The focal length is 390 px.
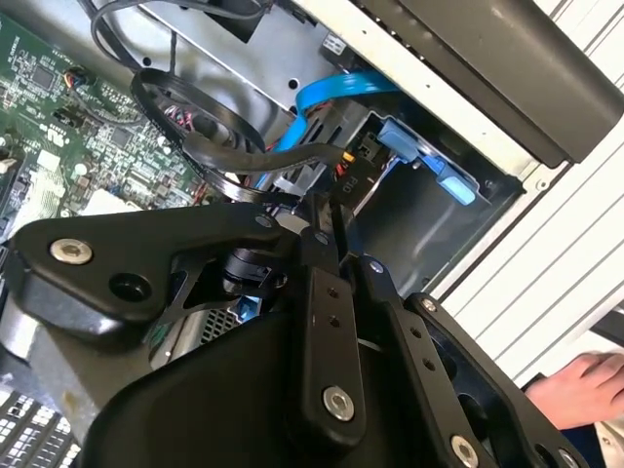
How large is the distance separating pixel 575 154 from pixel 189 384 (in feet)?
0.50

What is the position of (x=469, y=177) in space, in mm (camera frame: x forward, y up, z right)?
(161, 23, 66)

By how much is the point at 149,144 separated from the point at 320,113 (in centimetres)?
15.9

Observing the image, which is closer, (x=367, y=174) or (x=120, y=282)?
(x=120, y=282)

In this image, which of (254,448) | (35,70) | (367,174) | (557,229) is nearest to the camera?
(254,448)

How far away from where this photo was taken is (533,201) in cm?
15.3

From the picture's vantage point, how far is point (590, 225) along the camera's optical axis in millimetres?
343

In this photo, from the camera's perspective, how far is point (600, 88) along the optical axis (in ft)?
0.46

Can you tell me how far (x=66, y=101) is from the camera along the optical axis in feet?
0.89

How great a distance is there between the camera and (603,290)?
373 mm

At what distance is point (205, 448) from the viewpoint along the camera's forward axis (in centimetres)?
5.6

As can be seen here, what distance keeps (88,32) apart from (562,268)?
1.438ft

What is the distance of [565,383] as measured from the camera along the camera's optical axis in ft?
1.79

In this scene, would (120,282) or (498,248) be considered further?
(498,248)

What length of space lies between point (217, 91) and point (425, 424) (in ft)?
0.88

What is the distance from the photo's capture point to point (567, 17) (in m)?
0.27

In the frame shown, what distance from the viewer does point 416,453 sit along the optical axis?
6.8cm

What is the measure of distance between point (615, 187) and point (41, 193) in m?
0.47

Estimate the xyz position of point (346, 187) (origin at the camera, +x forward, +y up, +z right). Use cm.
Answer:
(16.5, 1.9, 1.5)

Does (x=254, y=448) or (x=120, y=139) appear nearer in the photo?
(x=254, y=448)

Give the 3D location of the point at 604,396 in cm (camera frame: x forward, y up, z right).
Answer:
(52.2, -22.4, 40.2)

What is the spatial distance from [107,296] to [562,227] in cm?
38.0

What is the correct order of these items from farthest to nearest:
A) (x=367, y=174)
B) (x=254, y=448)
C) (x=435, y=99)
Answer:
(x=367, y=174)
(x=435, y=99)
(x=254, y=448)
